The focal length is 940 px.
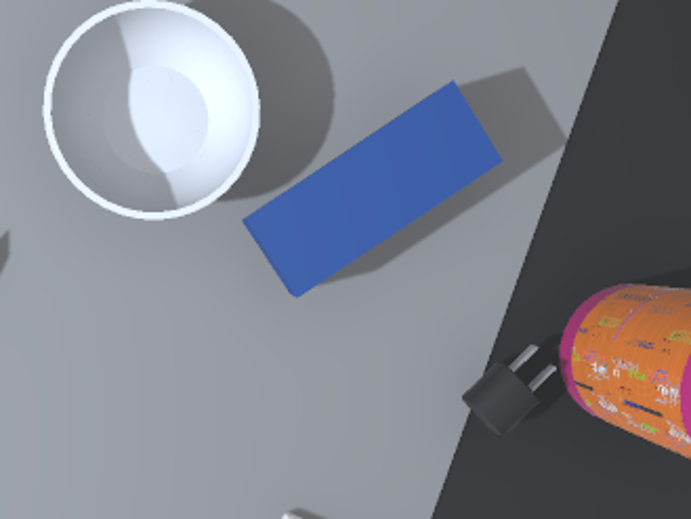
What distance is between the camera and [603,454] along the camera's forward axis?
0.456m

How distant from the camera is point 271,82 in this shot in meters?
0.427

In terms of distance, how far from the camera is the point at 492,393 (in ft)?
1.382

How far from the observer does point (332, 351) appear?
1.423 ft

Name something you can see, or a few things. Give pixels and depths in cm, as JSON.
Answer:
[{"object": "block", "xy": [372, 190], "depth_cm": 39.8}, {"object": "charger", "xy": [505, 393], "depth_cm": 42.1}, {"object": "bowl", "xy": [152, 110], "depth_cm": 41.5}]

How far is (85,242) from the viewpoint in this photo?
0.416m

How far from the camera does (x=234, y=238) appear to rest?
426 mm

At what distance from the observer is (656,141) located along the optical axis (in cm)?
45.6

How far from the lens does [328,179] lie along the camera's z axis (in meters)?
0.395
